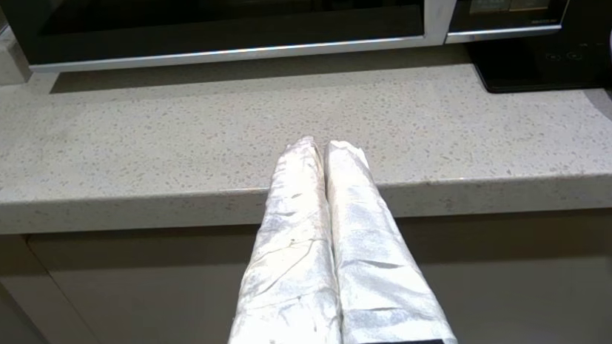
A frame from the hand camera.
The spot at (500,250) lies at roughly 44.7 cm from the camera.
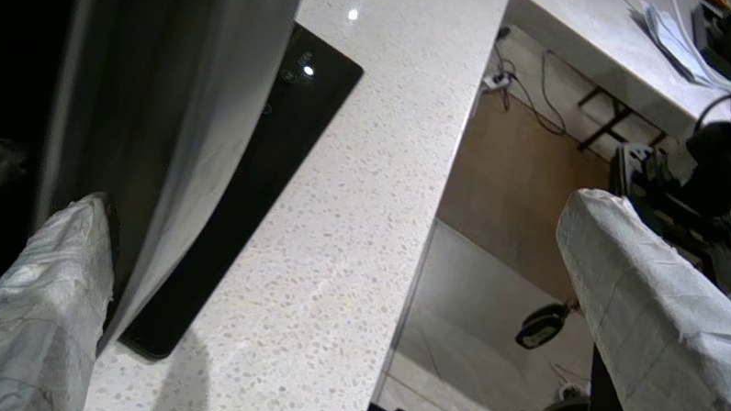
The spot at (498,381) lies at roughly 162.5 cm from the camera.
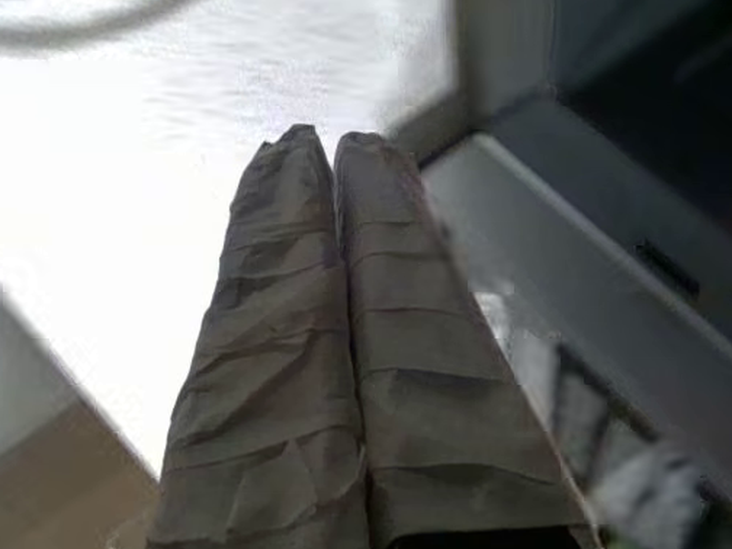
The spot at (99,485) lies at roughly 212.1 cm from the camera.
